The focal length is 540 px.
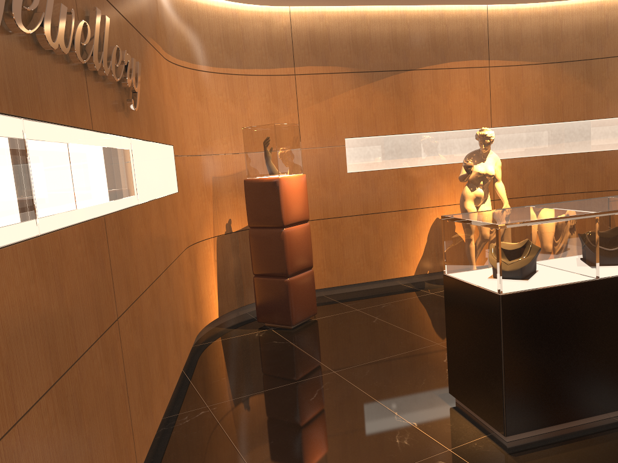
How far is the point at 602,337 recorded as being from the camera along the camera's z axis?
3011 millimetres

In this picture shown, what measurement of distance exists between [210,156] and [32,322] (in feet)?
12.6

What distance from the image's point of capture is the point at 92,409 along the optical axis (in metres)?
2.19

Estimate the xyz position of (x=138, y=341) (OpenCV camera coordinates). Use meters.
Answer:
(-0.95, 0.61, 2.97)

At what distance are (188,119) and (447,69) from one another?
3282 mm

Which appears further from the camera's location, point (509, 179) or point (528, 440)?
point (509, 179)

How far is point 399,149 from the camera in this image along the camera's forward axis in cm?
646

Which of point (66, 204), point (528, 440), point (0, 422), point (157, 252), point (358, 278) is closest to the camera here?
point (0, 422)

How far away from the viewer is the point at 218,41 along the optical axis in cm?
552

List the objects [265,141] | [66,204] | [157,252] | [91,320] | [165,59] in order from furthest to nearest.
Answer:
[265,141]
[165,59]
[157,252]
[91,320]
[66,204]

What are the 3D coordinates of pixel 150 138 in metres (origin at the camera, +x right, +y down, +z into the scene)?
(-1.11, -0.65, 3.75)

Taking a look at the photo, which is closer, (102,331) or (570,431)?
(102,331)

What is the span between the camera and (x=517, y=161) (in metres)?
6.86

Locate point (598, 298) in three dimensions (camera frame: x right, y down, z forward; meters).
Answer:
(1.61, 0.37, 2.98)

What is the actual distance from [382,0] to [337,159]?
1.81m

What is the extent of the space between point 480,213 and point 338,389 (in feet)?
5.20

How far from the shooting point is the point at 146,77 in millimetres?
3790

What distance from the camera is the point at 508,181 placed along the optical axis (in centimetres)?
687

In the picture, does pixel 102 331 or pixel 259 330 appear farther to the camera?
pixel 259 330

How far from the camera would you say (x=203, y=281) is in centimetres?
523

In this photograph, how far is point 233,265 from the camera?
5740 mm

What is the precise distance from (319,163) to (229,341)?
234 cm

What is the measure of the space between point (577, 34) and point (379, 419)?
18.8ft
